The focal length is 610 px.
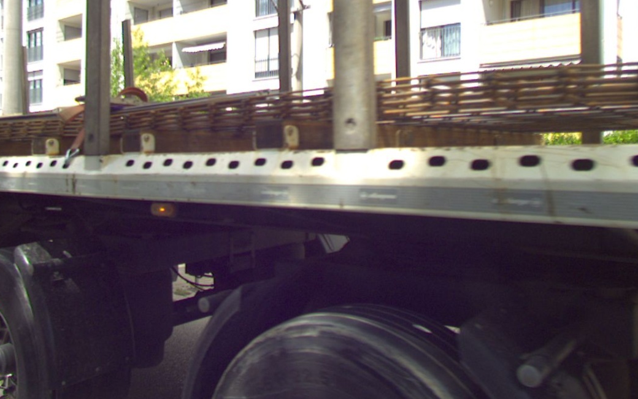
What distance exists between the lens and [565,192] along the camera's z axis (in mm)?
1324

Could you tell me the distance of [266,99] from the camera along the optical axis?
1767 mm

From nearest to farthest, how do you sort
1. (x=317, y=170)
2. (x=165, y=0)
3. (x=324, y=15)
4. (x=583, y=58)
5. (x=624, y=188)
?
(x=624, y=188), (x=583, y=58), (x=317, y=170), (x=165, y=0), (x=324, y=15)

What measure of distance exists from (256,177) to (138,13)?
0.59m

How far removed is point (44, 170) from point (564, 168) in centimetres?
172

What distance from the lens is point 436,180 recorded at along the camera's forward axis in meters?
1.56

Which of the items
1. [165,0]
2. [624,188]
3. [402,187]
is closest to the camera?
[624,188]

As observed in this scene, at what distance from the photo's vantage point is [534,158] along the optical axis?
1.21m

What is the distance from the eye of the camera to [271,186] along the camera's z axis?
2.13 metres

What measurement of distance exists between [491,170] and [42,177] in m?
1.69

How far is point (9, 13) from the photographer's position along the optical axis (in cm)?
234

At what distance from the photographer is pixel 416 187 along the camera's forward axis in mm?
1596

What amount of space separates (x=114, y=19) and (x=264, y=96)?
0.54 metres

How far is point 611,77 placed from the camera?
1301 mm

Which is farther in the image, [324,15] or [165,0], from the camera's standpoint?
[324,15]

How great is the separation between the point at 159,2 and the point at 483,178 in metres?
1.10

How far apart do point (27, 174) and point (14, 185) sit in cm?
32

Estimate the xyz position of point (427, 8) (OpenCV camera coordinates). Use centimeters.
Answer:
(22, -38, 126)

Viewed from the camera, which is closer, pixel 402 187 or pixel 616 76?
pixel 616 76

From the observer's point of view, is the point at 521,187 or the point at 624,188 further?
the point at 521,187

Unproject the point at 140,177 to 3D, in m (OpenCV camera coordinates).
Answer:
(-0.68, -0.08, 2.27)

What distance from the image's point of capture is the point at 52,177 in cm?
238

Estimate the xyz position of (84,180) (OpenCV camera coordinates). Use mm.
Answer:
(-957, -75, 2416)
